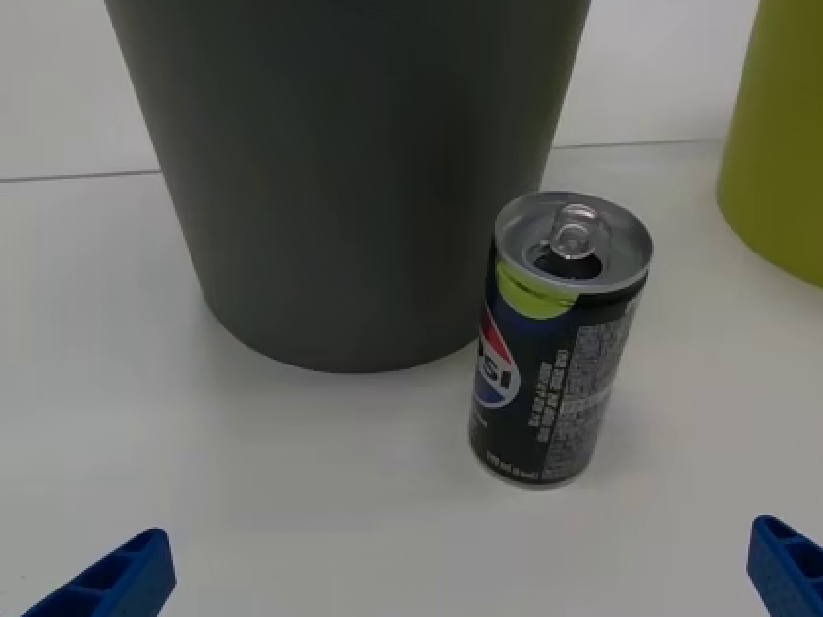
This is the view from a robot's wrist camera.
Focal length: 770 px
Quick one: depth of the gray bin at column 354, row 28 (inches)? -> It's roughly 8.7 in from the lens.
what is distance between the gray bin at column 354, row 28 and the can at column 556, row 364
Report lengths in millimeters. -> Looks like 120 mm.
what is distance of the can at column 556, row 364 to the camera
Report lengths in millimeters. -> 254 mm from the camera.
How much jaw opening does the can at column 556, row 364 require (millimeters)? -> Looks like 48 mm.
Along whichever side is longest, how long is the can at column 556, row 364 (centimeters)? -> It measures roughly 11.4 cm.
